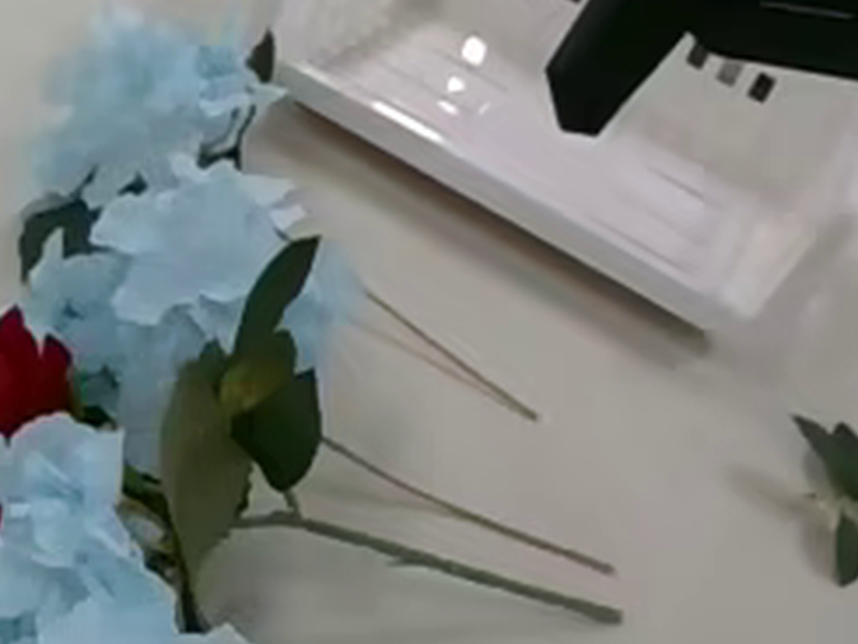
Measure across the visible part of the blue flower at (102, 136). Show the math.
Physical size ≈ 10.7 cm
Edges: (45, 189), (207, 39)
Size in pixels = √((207 - 45)² + (189 - 39)²) = 221 px
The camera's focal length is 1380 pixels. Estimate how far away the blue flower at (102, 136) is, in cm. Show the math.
Depth = focal length · physical size / size in pixels = 1380 · 10.7 / 221 = 66.8 cm
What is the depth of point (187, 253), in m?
0.53
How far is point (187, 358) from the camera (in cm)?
51.6
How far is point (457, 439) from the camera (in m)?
0.66
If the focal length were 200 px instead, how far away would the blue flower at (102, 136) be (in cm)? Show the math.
Depth = focal length · physical size / size in pixels = 200 · 10.7 / 221 = 9.7 cm
